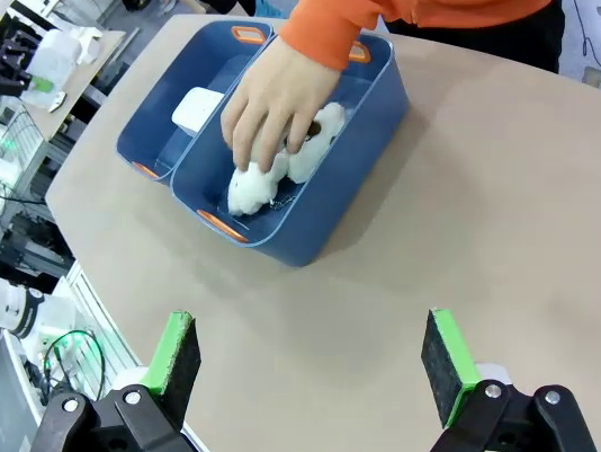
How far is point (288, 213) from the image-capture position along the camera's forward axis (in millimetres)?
383

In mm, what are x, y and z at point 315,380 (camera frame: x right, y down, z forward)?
(16, 161, 405)

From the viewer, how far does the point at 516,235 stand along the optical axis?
0.362 m

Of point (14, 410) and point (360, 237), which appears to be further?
point (14, 410)

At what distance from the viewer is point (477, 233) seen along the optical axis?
383 mm

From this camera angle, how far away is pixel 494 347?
334 millimetres

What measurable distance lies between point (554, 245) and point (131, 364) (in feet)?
2.518

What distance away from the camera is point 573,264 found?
323 millimetres

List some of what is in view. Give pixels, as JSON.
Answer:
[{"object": "plush toys", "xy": [252, 184]}]

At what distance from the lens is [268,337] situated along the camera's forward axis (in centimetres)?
45.3

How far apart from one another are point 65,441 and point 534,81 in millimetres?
520

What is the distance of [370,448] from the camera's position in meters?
0.349

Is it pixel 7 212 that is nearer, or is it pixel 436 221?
pixel 436 221

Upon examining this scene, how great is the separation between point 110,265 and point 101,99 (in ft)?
4.584

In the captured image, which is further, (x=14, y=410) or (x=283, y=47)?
(x=14, y=410)

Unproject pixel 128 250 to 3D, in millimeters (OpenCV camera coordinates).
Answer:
(-288, 42, 644)

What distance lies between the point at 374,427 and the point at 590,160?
1.139ft

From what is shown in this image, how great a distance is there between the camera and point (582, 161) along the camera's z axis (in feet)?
1.152
